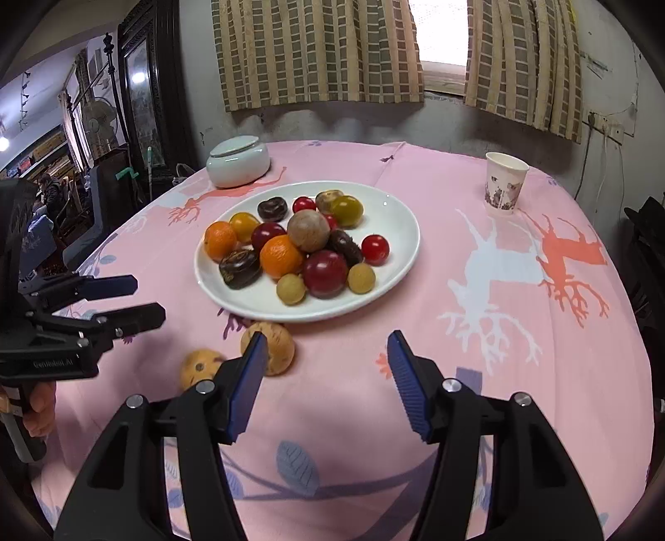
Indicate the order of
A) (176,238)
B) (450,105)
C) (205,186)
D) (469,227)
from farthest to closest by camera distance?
(450,105)
(205,186)
(176,238)
(469,227)

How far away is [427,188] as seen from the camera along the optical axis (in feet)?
1.265

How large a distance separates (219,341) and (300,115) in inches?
43.55

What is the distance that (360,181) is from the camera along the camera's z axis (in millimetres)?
416

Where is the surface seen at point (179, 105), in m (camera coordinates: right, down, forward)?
(-0.851, -0.943, 1.035)

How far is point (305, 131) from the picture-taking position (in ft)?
3.447

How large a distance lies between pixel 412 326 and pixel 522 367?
0.365 ft

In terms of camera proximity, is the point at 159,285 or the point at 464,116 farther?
the point at 464,116

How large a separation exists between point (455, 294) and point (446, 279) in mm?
21

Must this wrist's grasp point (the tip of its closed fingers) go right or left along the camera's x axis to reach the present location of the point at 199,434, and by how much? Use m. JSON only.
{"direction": "left", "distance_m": 0.037}

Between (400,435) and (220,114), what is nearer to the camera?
(400,435)

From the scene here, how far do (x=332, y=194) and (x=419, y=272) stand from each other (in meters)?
0.157

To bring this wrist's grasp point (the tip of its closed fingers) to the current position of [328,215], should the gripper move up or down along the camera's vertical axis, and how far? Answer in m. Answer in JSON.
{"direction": "up", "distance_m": 0.104}

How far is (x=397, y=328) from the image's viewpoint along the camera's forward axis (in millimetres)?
214

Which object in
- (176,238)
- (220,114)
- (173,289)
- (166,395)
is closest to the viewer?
(166,395)

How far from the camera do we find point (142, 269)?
0.308 metres

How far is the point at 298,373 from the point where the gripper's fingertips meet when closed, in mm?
81

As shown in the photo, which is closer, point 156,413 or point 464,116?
point 156,413

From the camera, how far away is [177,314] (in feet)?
0.808

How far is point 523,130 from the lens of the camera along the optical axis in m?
0.646

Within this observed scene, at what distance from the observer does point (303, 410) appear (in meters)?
0.169

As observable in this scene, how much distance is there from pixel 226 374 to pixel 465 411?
8.4cm

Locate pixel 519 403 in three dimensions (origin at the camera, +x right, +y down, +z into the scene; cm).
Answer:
(6.4, 4.4, 5.9)

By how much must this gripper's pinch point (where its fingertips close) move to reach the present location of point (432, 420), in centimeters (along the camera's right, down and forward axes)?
(3.1, 1.0, -6.4)

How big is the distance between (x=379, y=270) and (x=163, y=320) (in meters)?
0.201

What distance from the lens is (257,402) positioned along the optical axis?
0.574 ft

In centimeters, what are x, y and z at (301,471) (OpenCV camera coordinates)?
(-1.9, 13.6, 13.4)
